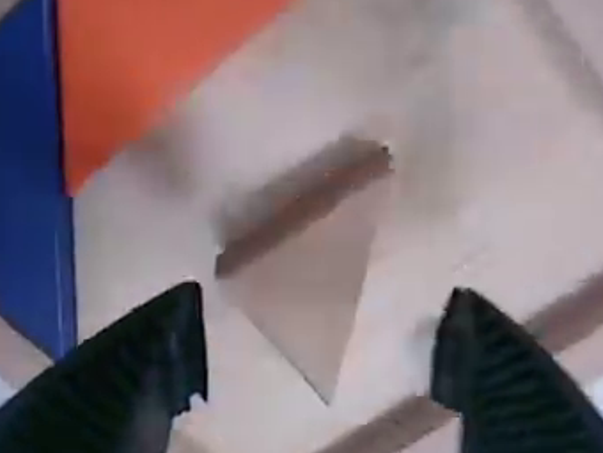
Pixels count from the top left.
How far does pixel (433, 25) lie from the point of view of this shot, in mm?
117 millimetres
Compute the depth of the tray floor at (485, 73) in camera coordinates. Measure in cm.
12.1 centimetres
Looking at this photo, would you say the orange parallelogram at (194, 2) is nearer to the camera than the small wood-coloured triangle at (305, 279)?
yes
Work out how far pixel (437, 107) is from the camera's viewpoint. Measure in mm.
123 millimetres
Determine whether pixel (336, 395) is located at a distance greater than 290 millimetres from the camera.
no
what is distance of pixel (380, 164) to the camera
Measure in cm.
12.6 centimetres
